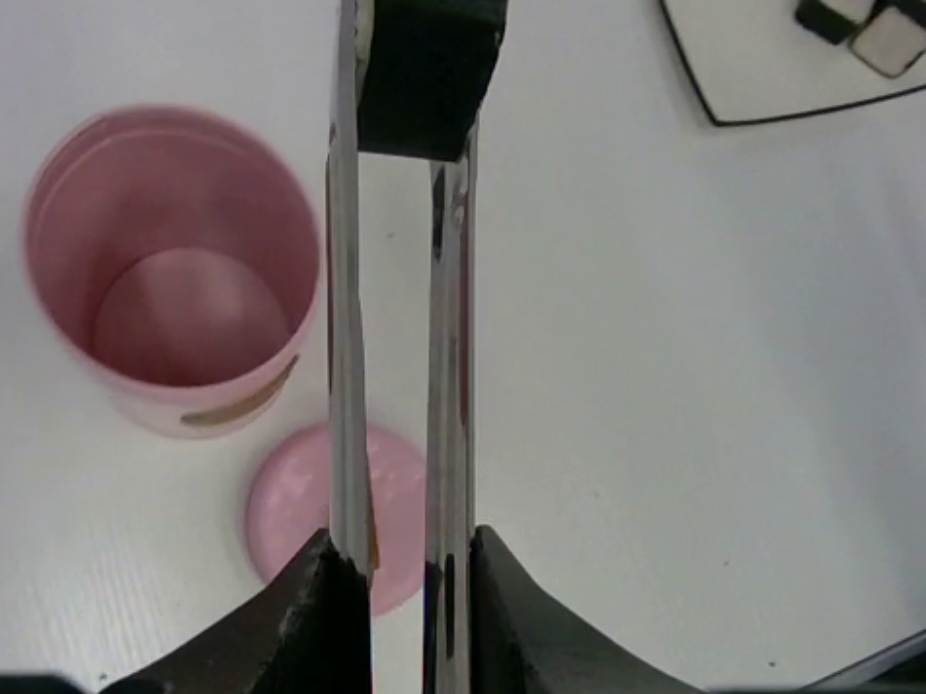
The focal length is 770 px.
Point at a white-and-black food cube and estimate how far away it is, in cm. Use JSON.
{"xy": [907, 28], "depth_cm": 49.1}
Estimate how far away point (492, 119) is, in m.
0.469
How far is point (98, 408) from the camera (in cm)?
40.3
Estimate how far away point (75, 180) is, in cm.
29.9
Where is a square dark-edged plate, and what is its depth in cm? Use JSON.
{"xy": [759, 71], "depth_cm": 51.2}
